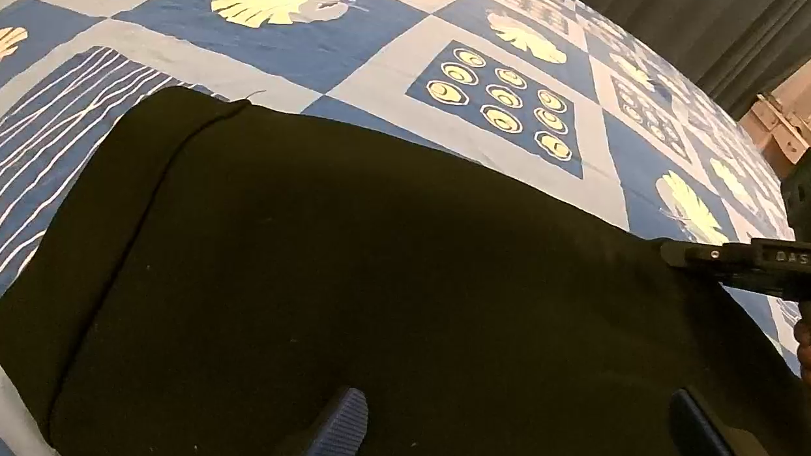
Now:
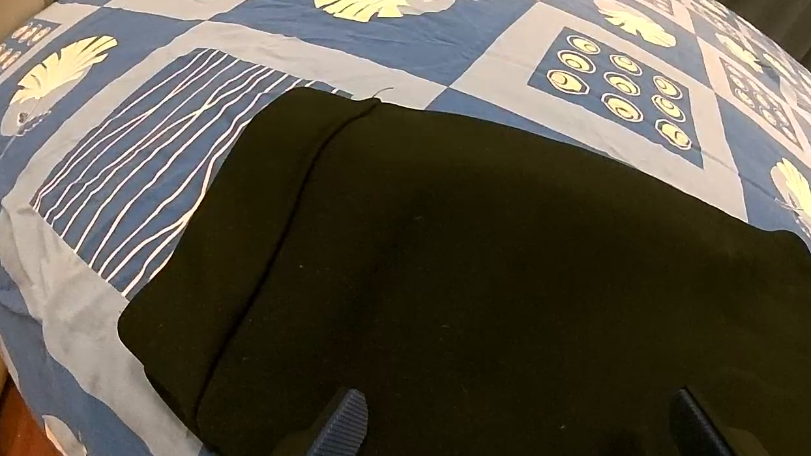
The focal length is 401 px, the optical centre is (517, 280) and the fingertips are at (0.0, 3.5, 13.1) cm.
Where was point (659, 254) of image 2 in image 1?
[526, 261]
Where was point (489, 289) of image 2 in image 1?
[341, 298]
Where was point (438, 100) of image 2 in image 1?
[312, 106]
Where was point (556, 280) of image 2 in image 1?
[412, 288]
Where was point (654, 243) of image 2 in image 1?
[521, 249]
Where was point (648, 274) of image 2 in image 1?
[514, 282]
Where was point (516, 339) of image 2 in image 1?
[369, 351]
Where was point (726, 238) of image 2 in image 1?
[603, 243]
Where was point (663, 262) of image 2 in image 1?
[531, 269]
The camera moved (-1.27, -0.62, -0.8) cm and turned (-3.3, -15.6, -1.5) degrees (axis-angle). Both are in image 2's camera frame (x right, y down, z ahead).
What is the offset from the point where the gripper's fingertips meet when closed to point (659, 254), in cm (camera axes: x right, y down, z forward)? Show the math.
In image 1: (526, 261)
Lens distortion: too large to triangulate
Depth by eye ≈ 17.9 cm
Right of the camera ≈ 6.6 cm
Down from the camera ≈ -1.2 cm
Offset = (right, down, depth) - fingertips = (6.6, -1.2, 17.9) - (0.0, 3.5, 13.1) = (6.6, -4.7, 4.8) cm
Is that point where the fingertips would close? no
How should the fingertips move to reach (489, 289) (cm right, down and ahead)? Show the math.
In image 1: (341, 298)
Lens distortion: too large to triangulate
Depth by eye ≈ 14.5 cm
Right of the camera = (x - centre x) * depth / focal length = (489 - 517) * 14.5 / 401 = -1.0 cm
Down from the camera = (y - centre y) * depth / focal length = (289 - 280) * 14.5 / 401 = 0.3 cm
Offset = (right, down, depth) - fingertips = (-1.0, 0.3, 14.5) - (0.0, 3.5, 13.1) = (-1.0, -3.2, 1.4) cm
Is that point where the fingertips would close? no
